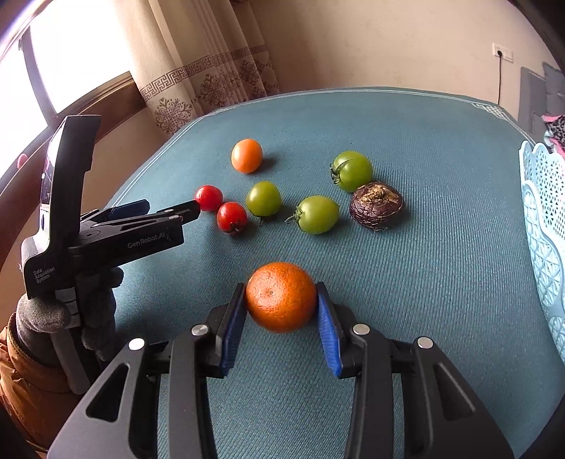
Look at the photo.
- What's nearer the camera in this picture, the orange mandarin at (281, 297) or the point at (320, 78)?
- the orange mandarin at (281, 297)
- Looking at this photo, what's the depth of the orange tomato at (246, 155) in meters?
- 0.224 m
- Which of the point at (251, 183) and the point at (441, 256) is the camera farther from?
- the point at (251, 183)
